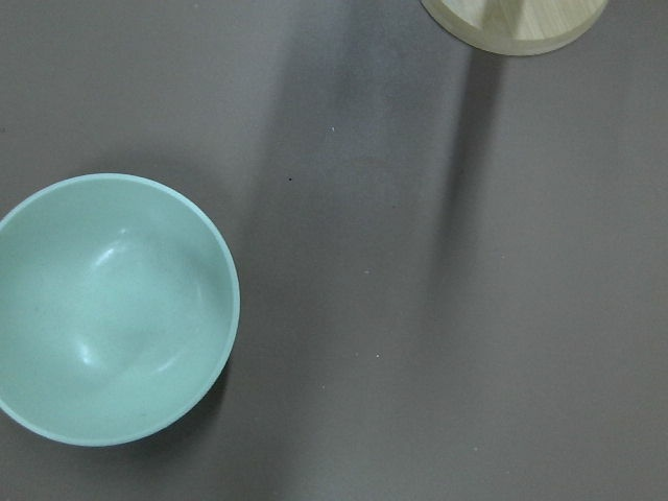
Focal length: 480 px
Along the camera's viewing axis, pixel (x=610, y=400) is 30.8 cm out.
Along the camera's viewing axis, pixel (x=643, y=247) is 32.1 cm out.
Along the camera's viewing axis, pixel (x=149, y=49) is 31.6 cm out.
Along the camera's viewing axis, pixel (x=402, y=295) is 30.8 cm out.
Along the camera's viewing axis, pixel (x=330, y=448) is 29.4 cm out.
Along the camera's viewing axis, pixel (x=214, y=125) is 31.3 cm out.
